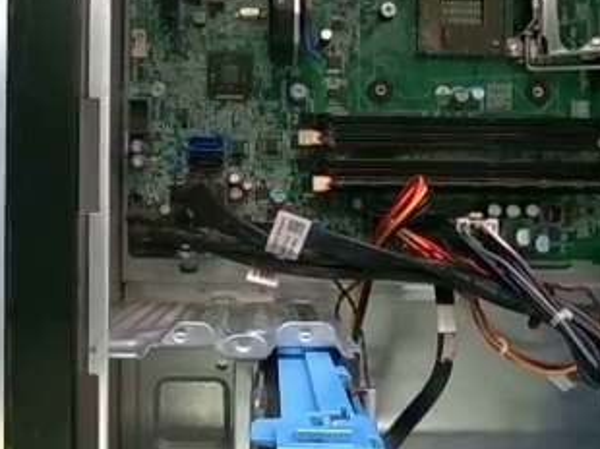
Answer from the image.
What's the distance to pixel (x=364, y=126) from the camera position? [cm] Approx. 35.7 cm.
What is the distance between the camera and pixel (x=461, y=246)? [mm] Approx. 322 mm.
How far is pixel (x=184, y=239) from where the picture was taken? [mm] Approx. 317 mm.
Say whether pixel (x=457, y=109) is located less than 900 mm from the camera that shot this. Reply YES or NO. YES.
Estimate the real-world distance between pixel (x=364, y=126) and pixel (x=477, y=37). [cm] Approx. 6.9 cm.
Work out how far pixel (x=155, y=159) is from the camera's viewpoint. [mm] Approx. 357 mm.
